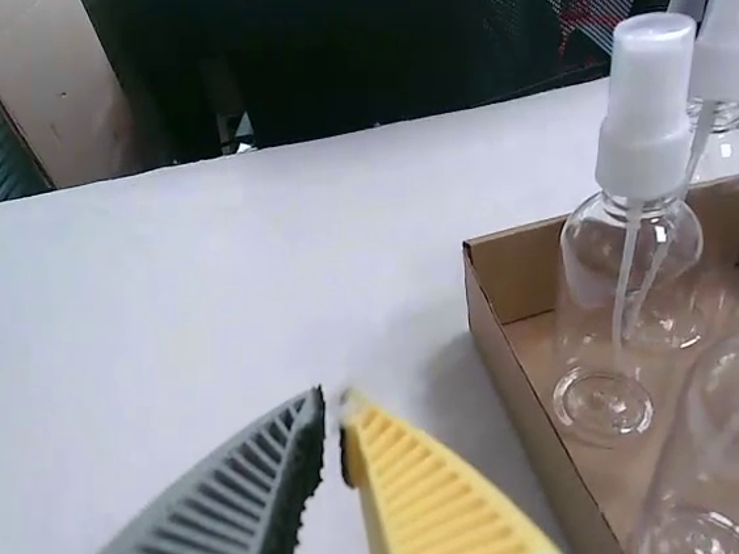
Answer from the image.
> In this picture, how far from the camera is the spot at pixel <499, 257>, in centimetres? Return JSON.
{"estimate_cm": 23.9}
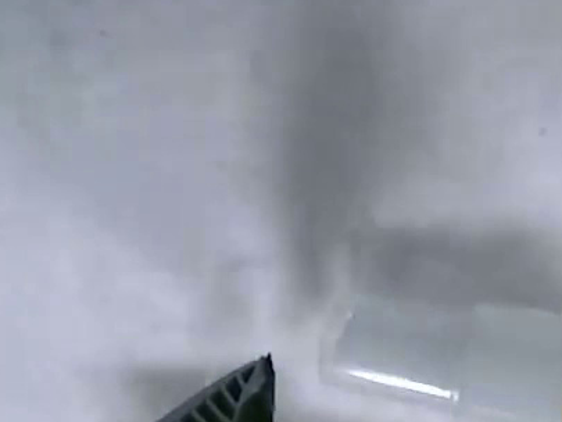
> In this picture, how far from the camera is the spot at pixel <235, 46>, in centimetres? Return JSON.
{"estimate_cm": 10.8}
